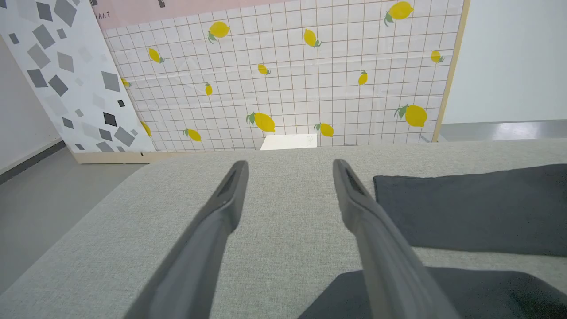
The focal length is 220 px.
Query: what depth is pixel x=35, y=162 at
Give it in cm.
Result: The camera is 134.0 centimeters from pixel x=35, y=162.
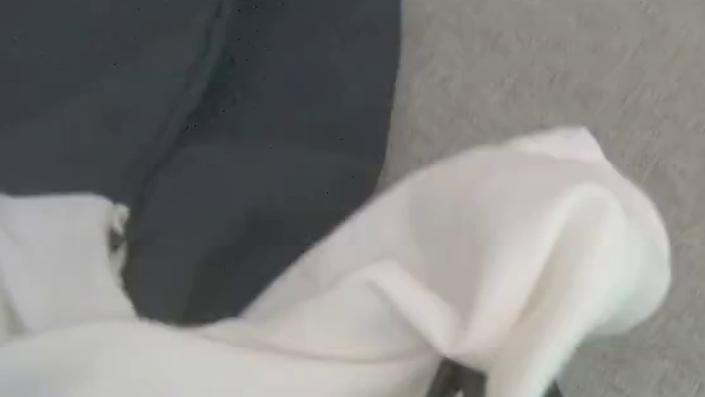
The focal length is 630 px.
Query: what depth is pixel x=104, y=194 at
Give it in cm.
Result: The camera is 17.7 centimeters from pixel x=104, y=194.
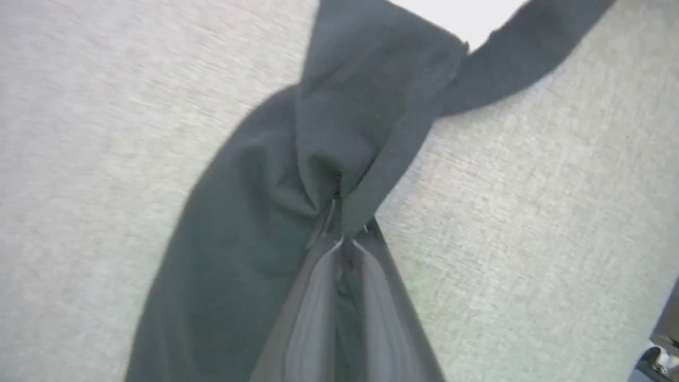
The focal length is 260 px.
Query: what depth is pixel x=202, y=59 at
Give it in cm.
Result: The camera is 10.8 centimeters from pixel x=202, y=59.
